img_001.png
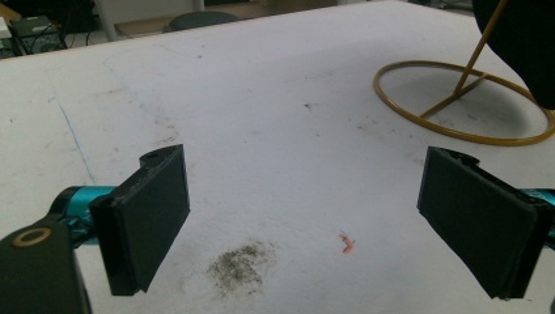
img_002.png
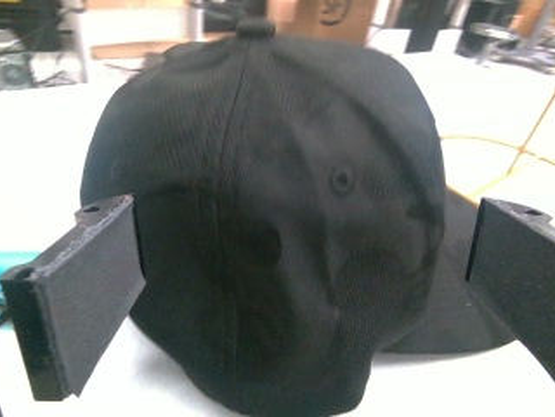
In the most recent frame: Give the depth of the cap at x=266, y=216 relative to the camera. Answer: 11.0 centimetres
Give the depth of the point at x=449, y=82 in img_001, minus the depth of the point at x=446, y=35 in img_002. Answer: -225.0 centimetres
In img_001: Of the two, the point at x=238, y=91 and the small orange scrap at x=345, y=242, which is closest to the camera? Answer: the small orange scrap at x=345, y=242
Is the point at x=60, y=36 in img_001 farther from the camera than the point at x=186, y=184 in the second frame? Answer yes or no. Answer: yes
